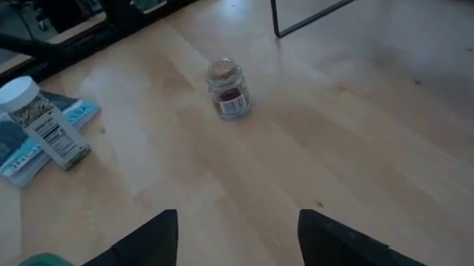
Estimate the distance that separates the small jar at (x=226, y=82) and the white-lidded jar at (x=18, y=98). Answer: 0.21 metres
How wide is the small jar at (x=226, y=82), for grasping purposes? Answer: 0.04 metres
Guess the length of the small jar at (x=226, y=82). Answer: 0.07 metres
